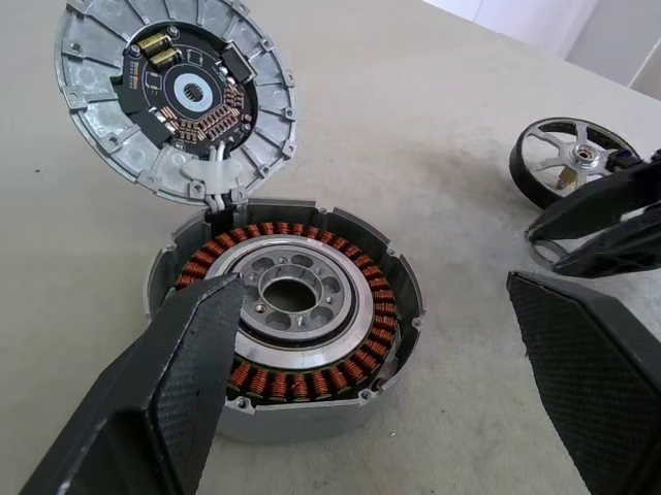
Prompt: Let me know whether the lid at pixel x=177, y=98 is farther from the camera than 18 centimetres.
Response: no

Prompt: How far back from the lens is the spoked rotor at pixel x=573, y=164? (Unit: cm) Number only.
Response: 22.2

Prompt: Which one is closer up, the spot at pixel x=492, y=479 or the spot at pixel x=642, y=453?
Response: spot at pixel x=642, y=453

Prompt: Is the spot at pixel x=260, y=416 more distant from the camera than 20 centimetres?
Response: no

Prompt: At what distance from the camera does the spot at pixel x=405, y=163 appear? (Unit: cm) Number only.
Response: 23.1

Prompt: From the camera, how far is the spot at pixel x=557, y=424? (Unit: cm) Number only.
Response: 7.5

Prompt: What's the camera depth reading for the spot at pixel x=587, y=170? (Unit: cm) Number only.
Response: 21.8

